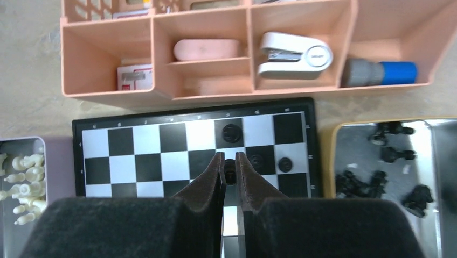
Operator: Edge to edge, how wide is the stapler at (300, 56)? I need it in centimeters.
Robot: Around 3.9 centimeters, I'd say.
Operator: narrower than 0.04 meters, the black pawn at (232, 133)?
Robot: Yep
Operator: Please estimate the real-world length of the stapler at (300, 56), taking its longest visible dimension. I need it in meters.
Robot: About 0.058 meters.
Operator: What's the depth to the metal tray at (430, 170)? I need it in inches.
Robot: The camera is 9.5 inches from the metal tray at (430, 170).
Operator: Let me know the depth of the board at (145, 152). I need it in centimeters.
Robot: It's 26.4 centimeters away.
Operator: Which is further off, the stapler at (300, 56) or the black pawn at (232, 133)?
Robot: I'd go with the black pawn.
